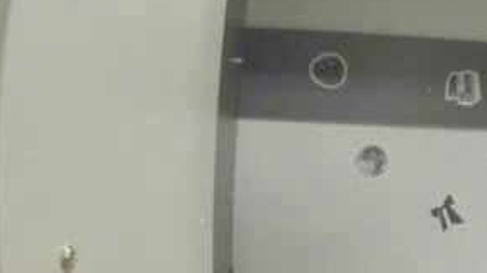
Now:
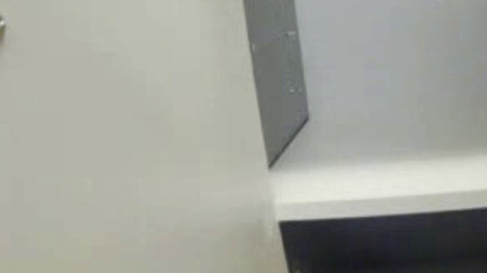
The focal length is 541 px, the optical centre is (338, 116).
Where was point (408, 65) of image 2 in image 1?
[331, 235]
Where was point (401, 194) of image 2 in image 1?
out of view
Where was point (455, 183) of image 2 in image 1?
out of view
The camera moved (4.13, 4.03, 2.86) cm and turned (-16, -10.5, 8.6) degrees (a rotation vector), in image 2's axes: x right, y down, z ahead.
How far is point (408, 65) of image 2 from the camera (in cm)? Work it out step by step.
Same point in image 1: (331, 235)
Lens distortion: too large to triangulate
Depth by eye ≈ 61.7 cm
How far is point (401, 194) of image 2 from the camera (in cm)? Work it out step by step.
Same point in image 1: out of view, so can't triangulate
Depth by eye ≈ 36.1 cm
